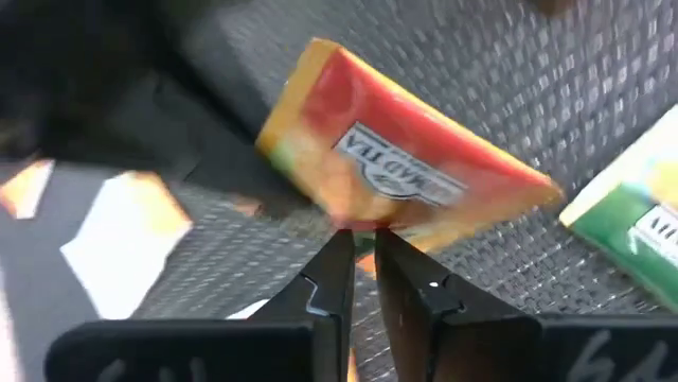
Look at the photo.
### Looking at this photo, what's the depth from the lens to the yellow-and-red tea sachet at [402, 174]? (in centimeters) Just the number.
8.6

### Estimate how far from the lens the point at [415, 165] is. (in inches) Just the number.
3.2

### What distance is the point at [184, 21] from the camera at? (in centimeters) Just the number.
8.1

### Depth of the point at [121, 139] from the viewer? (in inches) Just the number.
3.3

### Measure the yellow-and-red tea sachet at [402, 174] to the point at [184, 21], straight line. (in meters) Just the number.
0.063

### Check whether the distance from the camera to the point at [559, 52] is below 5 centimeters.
no

